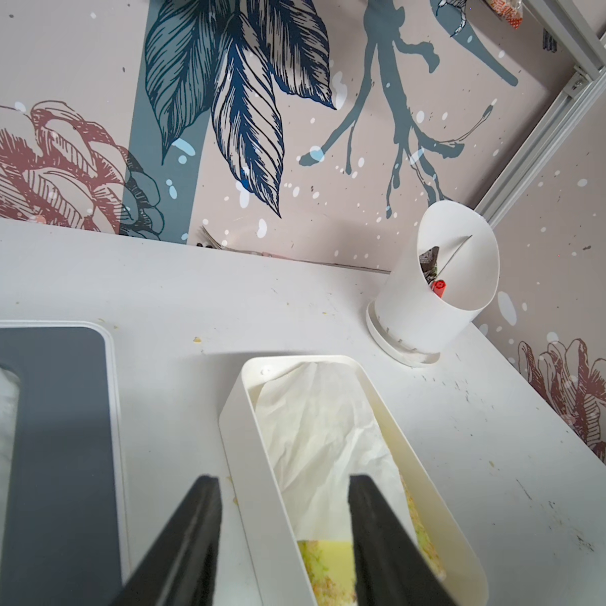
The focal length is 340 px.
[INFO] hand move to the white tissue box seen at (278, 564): Left: 5 mm, then down: 127 mm, then forward: 46 mm
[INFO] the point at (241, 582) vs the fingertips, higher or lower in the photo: Lower
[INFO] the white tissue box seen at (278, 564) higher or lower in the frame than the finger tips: Lower
